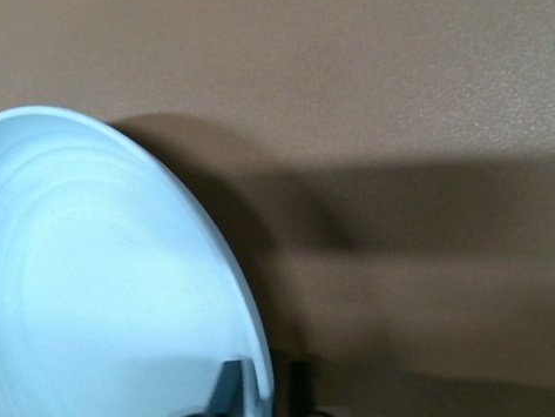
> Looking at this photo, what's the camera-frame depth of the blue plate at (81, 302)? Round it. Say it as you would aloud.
Twenty centimetres
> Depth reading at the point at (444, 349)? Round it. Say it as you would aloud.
Fourteen centimetres
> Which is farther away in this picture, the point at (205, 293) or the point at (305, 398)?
The point at (205, 293)
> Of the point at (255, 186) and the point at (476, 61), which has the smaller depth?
The point at (476, 61)
